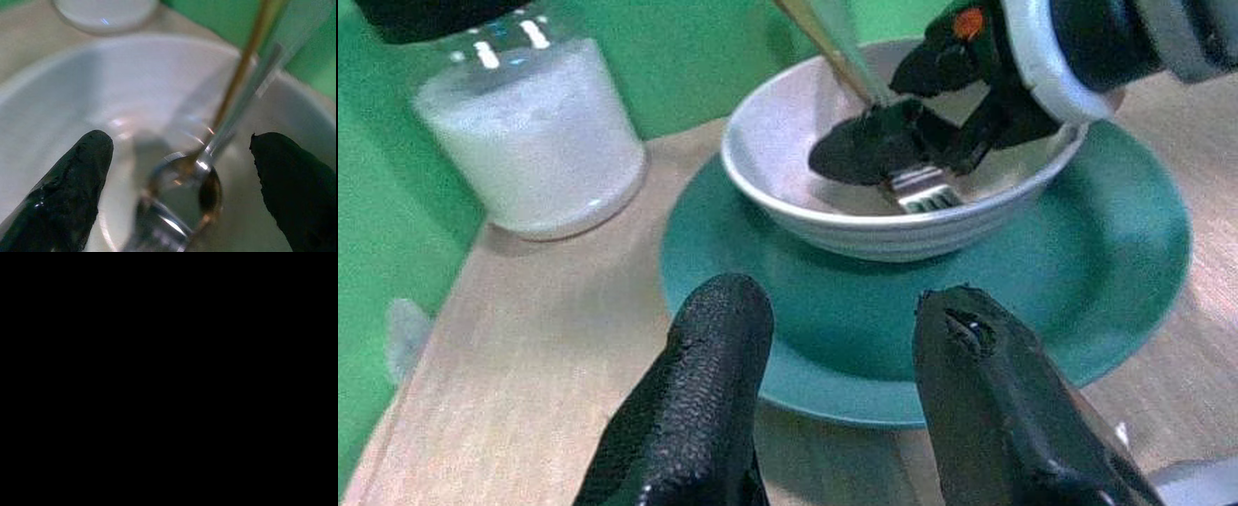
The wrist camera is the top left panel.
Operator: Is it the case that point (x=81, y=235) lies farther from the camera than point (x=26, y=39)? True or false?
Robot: False
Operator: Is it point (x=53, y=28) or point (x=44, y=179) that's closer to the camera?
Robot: point (x=44, y=179)
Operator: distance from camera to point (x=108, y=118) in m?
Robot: 0.139
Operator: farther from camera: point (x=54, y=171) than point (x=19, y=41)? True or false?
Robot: False
